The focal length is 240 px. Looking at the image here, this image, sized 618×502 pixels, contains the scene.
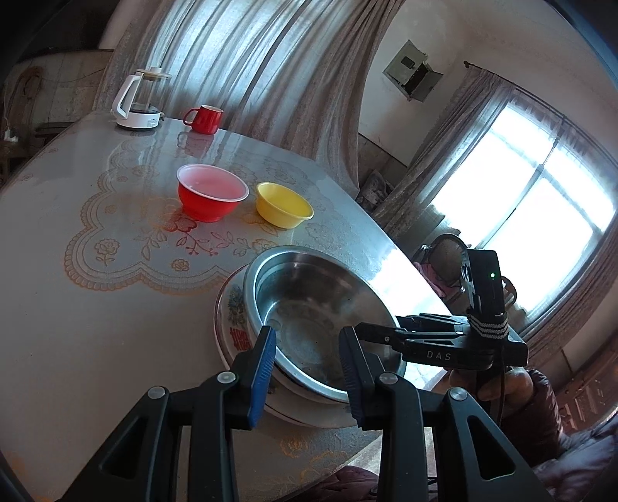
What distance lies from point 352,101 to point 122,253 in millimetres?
2083

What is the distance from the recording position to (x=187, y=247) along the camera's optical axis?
0.26m

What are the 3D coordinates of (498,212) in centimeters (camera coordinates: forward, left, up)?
(179.3, -194.1, 58.8)

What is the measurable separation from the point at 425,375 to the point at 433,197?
240.4cm

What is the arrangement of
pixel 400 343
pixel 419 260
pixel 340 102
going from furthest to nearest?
1. pixel 419 260
2. pixel 340 102
3. pixel 400 343

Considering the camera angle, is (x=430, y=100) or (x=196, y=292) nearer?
(x=196, y=292)

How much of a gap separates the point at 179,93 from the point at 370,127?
199.0 centimetres

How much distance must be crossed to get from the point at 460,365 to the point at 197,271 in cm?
27.8

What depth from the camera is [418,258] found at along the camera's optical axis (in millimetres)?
1917

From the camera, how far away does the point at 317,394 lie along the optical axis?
14.5 centimetres

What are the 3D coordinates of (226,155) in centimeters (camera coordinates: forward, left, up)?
(54.7, 21.3, 30.1)

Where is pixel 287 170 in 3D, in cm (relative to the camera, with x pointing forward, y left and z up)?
(69.7, 6.2, 31.3)

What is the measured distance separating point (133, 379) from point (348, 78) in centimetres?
215.7

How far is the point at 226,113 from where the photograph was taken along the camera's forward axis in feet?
4.78

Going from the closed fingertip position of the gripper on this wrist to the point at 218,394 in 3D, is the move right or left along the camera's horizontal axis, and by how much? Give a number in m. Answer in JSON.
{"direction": "left", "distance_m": 0.029}

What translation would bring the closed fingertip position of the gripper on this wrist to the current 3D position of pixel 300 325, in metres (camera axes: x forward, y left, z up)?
(0.117, 0.007, -0.024)

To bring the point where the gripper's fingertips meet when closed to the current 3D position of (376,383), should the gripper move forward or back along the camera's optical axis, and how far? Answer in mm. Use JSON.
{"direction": "back", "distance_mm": 56}

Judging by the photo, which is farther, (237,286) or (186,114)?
(186,114)

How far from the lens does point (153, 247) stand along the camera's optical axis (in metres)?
0.23

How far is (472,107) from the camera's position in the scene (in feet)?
5.34

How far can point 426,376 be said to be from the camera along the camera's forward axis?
0.33 m

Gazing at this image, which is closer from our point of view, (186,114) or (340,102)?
(186,114)

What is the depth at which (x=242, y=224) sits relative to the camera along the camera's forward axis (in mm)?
359

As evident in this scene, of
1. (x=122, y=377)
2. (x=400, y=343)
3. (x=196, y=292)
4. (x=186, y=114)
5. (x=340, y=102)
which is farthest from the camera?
(x=340, y=102)

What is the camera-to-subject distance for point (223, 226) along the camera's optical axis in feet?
1.08

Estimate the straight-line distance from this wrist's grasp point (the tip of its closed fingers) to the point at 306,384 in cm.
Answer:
4.2

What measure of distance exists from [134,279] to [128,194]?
16.8cm
